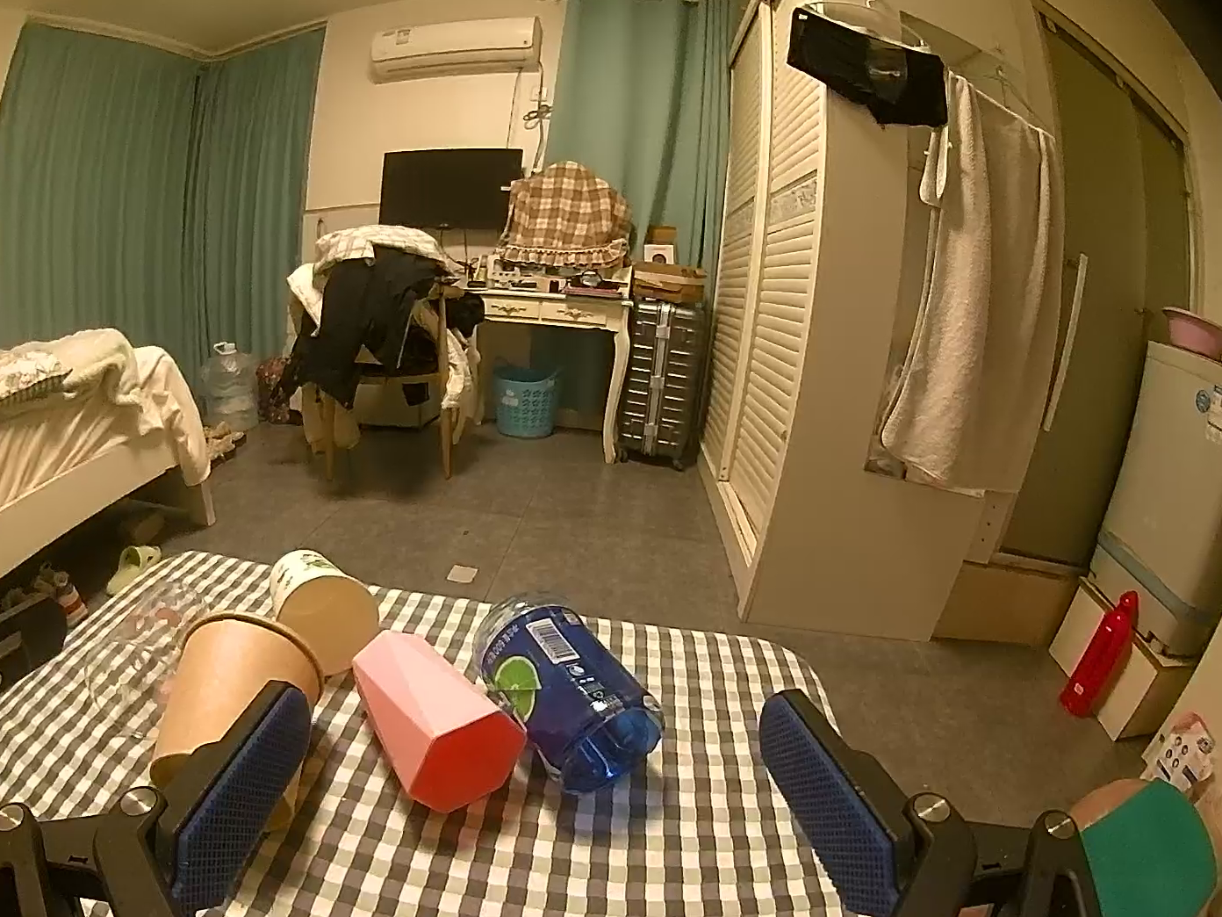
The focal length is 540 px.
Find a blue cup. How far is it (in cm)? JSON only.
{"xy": [573, 698], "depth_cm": 24.9}
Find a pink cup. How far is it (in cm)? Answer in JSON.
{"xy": [433, 725], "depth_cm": 22.7}
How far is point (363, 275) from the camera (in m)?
1.387
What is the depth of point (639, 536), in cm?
167.9
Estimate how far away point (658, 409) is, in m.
2.158
